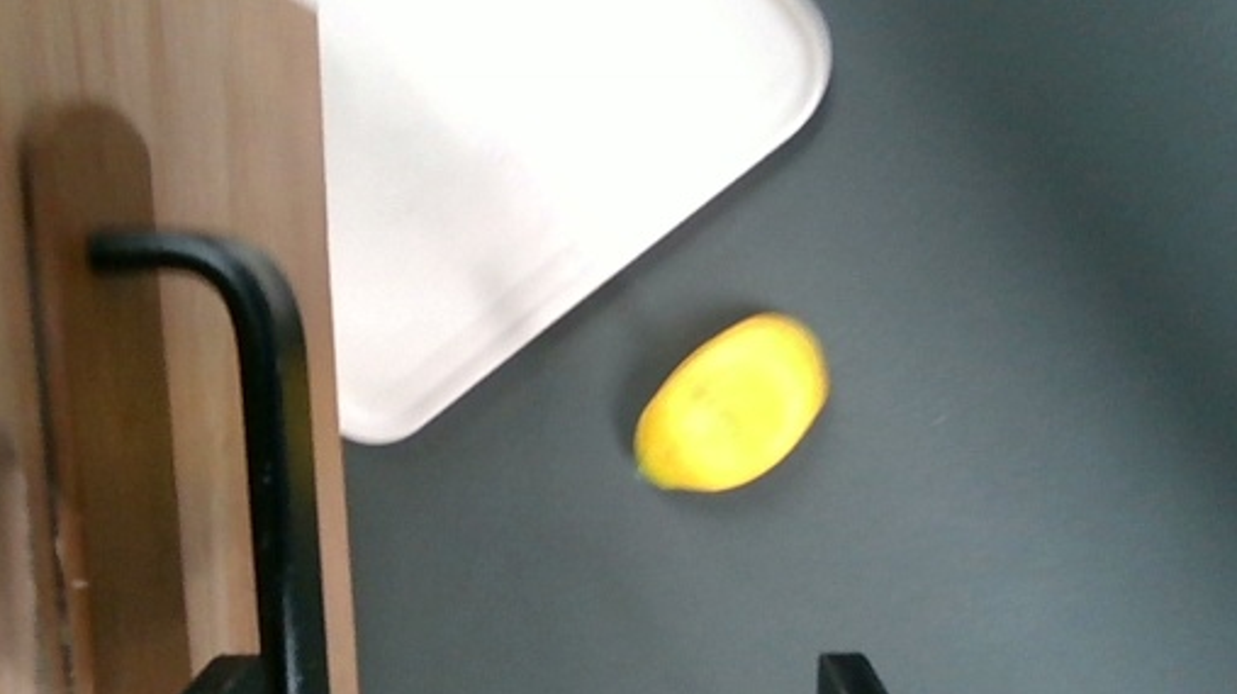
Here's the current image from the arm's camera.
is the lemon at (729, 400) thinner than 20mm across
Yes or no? no
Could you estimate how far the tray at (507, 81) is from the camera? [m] 0.403m
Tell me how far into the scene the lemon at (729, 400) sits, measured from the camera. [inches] 14.5in
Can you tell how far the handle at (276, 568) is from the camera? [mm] 155mm
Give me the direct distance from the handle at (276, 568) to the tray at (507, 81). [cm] 29.1cm
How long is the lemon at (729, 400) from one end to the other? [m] 0.088m
